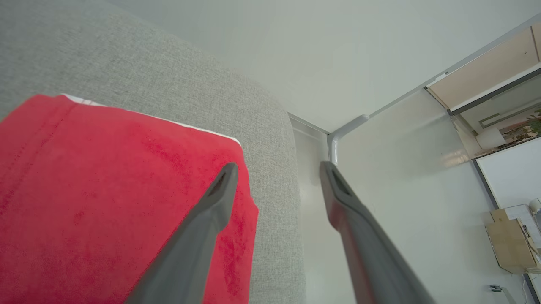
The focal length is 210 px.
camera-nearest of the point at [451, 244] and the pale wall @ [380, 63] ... The pale wall @ [380, 63].
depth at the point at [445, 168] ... 2129 millimeters.
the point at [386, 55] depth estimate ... 584 millimeters.
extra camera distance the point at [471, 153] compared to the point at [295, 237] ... 2867 millimeters.
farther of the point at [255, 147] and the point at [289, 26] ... The point at [289, 26].
